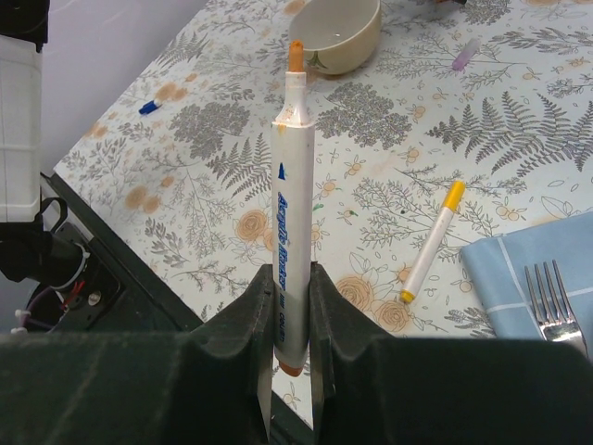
Prompt: what depth is the surface at x=199, y=287 at
Options: 27.6 inches | 16.0 inches
Response: 16.0 inches

Prompt: How far back from the lens is the surface at x=533, y=228?
Options: 20.0 inches | 11.3 inches
Response: 11.3 inches

Prompt: Camera distance of the surface at x=551, y=115?
Options: 13.4 inches | 3.2 inches | 6.5 inches
Response: 13.4 inches

Prompt: Find the real distance, not the image one, between the surface at x=237, y=311 and the surface at x=436, y=276.
Options: 10.2 inches | 16.1 inches
Response: 10.2 inches

